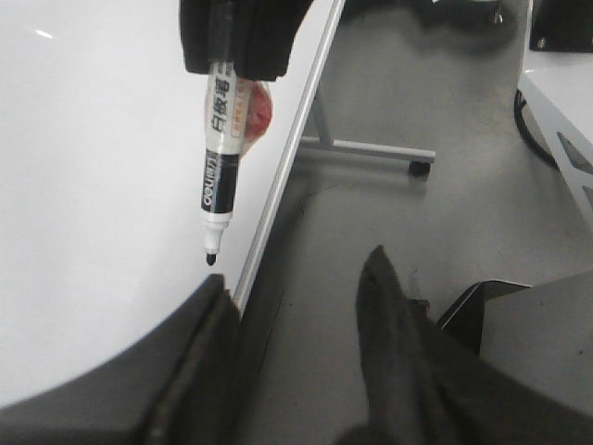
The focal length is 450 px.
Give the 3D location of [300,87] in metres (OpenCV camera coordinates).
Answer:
(0.004, -0.137, 0.544)

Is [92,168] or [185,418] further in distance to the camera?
[92,168]

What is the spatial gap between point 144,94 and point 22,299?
0.195 metres

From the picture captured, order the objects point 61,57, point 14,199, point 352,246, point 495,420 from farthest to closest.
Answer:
1. point 352,246
2. point 61,57
3. point 14,199
4. point 495,420

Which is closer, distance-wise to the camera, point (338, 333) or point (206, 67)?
point (206, 67)

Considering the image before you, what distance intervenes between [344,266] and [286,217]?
22.2 centimetres

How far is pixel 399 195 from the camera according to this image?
1.249m

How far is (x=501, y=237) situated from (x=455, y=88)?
495 mm

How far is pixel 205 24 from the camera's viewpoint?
15.9 centimetres

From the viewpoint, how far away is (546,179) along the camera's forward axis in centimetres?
118.7

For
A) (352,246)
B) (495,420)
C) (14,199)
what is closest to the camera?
(495,420)

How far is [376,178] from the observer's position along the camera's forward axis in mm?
1288

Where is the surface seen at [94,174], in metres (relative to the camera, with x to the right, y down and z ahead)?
(-0.168, -0.023, 0.380)

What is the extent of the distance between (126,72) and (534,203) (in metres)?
1.075

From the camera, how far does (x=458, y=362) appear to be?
8.2cm

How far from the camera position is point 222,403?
94 mm

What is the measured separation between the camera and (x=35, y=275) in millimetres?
344

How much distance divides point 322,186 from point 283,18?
1.155 m

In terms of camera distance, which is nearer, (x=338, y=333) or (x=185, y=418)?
(x=185, y=418)

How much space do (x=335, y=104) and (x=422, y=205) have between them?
445 millimetres

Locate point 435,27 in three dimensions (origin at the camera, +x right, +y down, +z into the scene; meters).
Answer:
(0.456, -0.574, 1.506)

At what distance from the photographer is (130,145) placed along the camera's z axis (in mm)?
400

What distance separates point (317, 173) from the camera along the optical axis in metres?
1.335
